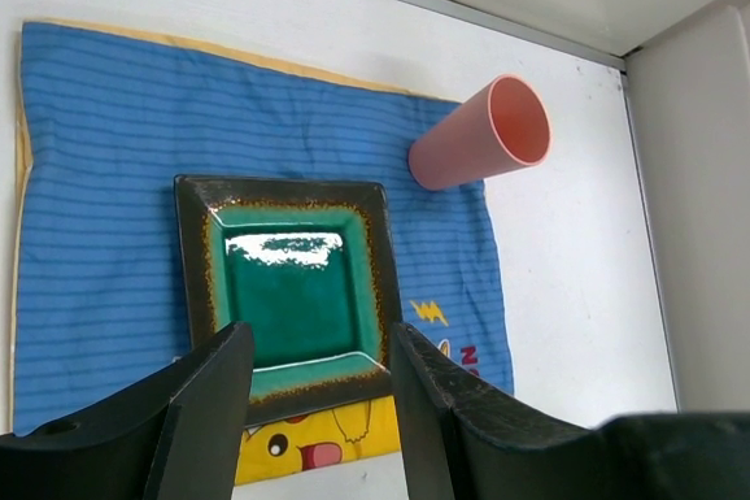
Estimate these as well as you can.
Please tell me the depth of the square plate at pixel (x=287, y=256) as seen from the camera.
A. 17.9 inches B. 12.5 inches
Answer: A.
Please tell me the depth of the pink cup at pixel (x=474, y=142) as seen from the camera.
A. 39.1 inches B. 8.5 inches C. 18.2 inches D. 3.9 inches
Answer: C.
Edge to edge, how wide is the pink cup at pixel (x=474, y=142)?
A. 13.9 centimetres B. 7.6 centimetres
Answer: B.
